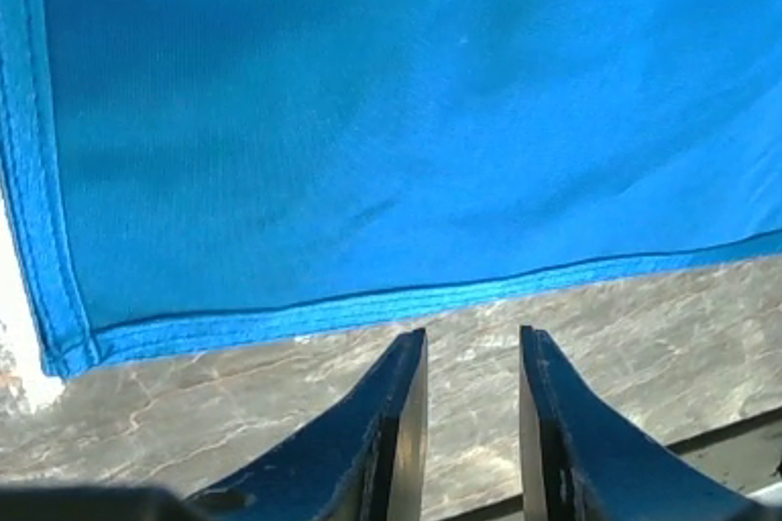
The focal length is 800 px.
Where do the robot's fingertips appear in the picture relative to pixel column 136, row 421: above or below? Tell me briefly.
In the picture, the robot's fingertips are above pixel column 136, row 421.
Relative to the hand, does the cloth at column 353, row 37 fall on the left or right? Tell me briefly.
Pretty sure it's left.
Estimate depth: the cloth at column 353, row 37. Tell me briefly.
Depth: 0.16 meters.
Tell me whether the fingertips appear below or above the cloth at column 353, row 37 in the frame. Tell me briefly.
In the frame, the fingertips are below the cloth at column 353, row 37.
